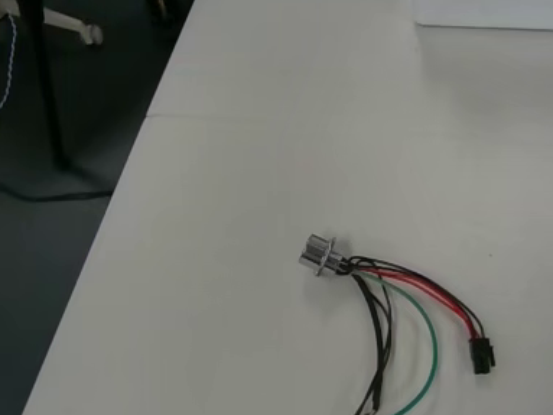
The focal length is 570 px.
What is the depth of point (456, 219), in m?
0.48
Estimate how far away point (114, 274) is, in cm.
50.1
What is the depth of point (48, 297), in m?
1.30
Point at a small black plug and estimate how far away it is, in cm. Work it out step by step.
Position in the image: (481, 354)
Endpoints: (480, 338), (485, 374)
Size in the image = sqrt((485 - 480)^2 + (374 - 338)^2) = 36 px
Physical size: about 2.6 cm
Distance = focal length * physical size / size in the image = 570 * 2.6 / 36 = 41.2 cm
